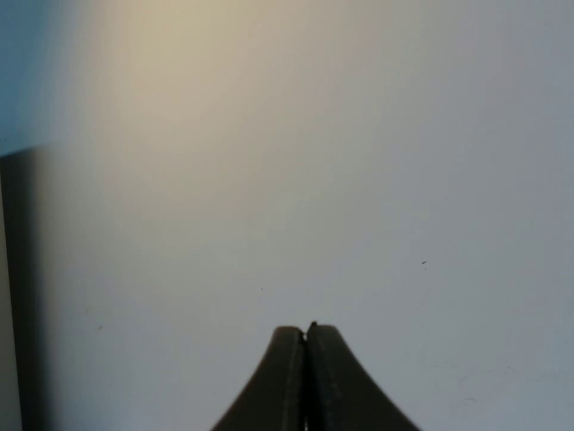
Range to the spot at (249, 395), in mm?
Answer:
85 mm
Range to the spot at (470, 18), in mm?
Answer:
223 mm
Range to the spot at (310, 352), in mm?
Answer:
101 mm
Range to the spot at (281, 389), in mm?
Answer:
87 mm
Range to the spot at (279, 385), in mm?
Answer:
88 mm
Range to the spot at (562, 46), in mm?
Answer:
204 mm
